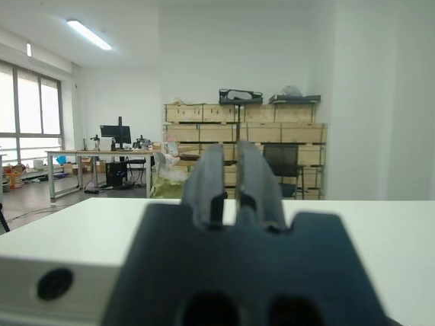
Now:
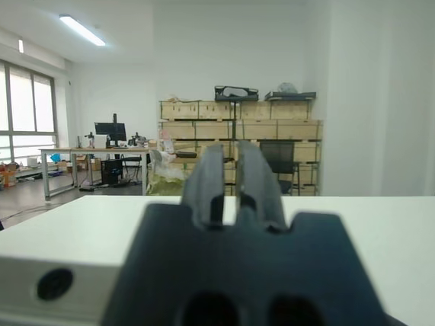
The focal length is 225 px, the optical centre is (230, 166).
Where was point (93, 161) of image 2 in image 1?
[98, 163]
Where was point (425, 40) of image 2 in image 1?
[430, 43]
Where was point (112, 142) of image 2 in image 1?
[117, 145]
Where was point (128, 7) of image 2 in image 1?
[134, 12]
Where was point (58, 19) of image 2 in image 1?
[65, 23]
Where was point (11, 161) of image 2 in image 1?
[18, 163]
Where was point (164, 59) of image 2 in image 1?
[169, 63]
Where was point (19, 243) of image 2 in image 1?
[25, 244]
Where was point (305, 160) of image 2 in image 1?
[309, 163]
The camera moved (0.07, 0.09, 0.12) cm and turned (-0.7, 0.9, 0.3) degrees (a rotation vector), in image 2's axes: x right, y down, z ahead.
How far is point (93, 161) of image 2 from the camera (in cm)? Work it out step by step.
In image 1: (98, 163)
Lens distortion: small
Corrected for the turn = (98, 163) rotated by (0.7, -0.9, -0.3) degrees = (93, 161)
Shift in x = 93 - 93 = 0 px, too small to triangulate
Depth by eye ≈ 441.3 cm
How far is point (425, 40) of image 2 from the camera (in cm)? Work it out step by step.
In image 1: (430, 43)
Lens distortion: too large to triangulate
Depth by eye ≈ 243.3 cm
